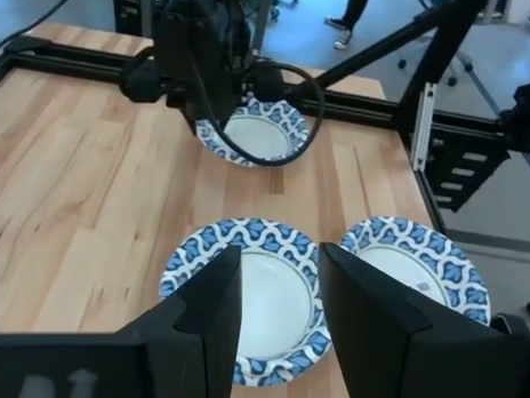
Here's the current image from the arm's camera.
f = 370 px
Operator: What's the remaining forward stroke to the blue-and-white patterned shallow bowl near (396, 233) in millimeters? A rough figure will do.
Robot: About 353mm
Operator: How far do I need to slide sideways to line up with the blue-and-white patterned shallow bowl near (396, 233) in millimeters? A rough figure will do.
Robot: Right by 193mm
